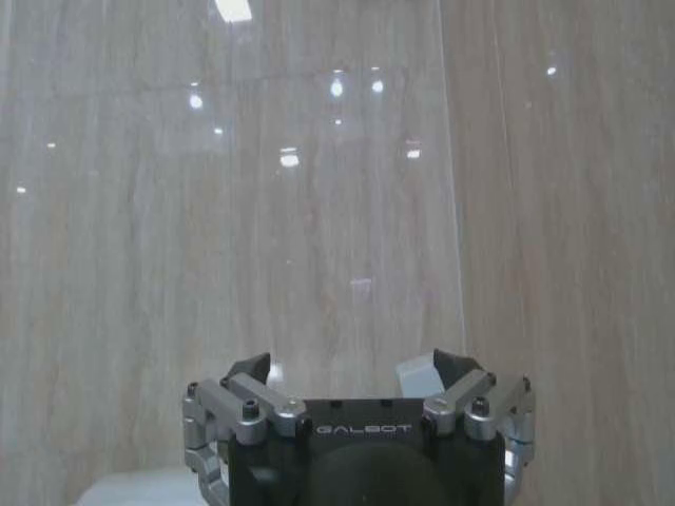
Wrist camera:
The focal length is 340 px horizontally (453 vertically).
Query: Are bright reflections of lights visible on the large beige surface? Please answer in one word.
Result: Yes
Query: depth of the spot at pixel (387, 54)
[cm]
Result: Approx. 60.2 cm.
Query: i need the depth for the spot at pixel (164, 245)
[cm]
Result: Approx. 56.0 cm.
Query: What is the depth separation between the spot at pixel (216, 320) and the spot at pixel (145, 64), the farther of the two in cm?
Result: Approx. 9.5 cm.
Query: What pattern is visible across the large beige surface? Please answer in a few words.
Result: Fine, streaky grain lines
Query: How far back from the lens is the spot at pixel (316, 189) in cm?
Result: Approx. 56.4 cm.
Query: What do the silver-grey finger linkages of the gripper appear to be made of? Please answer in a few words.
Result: Metal
